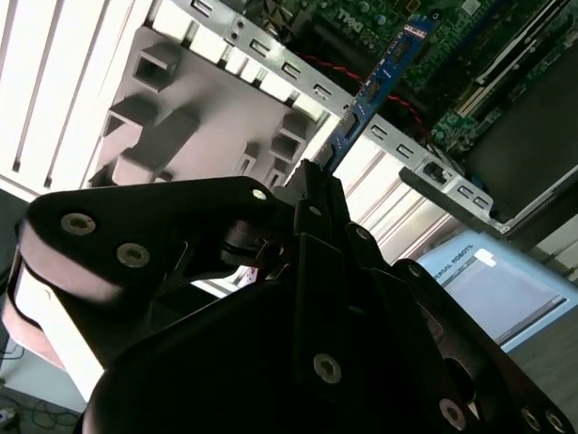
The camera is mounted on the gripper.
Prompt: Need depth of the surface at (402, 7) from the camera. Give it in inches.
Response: About 13.0 inches.

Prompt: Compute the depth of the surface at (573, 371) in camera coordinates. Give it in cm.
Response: About 187.6 centimeters.

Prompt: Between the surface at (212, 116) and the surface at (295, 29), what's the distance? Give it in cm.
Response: About 12.5 centimeters.

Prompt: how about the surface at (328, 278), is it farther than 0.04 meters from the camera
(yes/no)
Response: Yes.

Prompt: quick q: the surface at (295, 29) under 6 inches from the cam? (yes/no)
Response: No.

